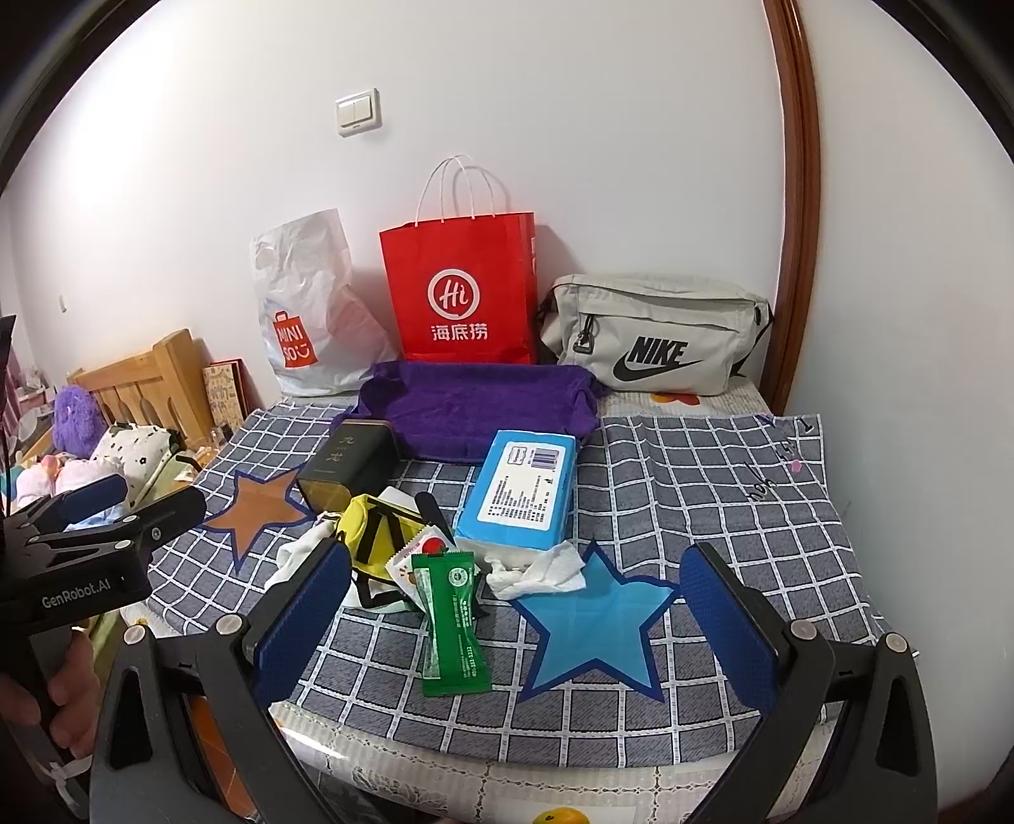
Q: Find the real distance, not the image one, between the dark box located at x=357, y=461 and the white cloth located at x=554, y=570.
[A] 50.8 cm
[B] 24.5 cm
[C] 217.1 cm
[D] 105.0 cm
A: [B] 24.5 cm
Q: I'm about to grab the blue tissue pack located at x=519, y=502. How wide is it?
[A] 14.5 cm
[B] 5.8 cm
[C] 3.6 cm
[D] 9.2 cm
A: [D] 9.2 cm
